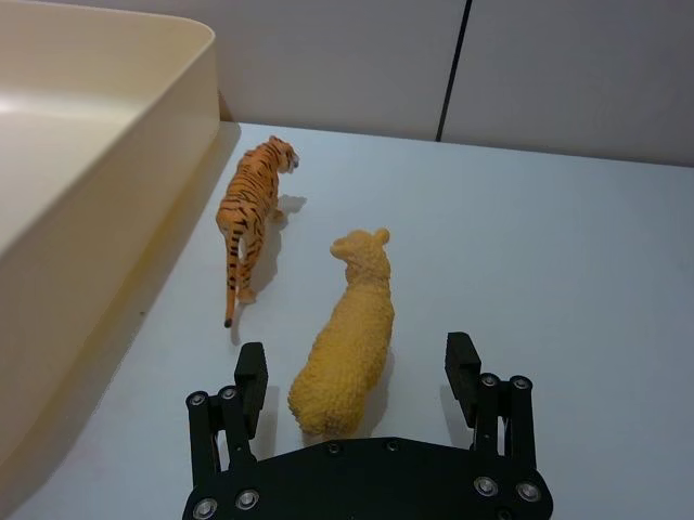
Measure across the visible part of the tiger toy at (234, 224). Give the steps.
Real span ≈ 2.8 cm
Opposite edges: (216, 218), (266, 237)
Span in pixels = sqrt((266 - 216)^2 + (237 - 218)^2) = 53 px
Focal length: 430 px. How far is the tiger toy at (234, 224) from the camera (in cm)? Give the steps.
Depth = focal length * real span / span in pixels = 430 * 2.8 / 53 = 22.7 cm
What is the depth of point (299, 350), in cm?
21.7
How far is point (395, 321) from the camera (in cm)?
23.6
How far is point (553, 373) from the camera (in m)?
0.22
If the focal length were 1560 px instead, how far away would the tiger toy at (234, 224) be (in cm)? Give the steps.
Depth = focal length * real span / span in pixels = 1560 * 2.8 / 53 = 82.4 cm
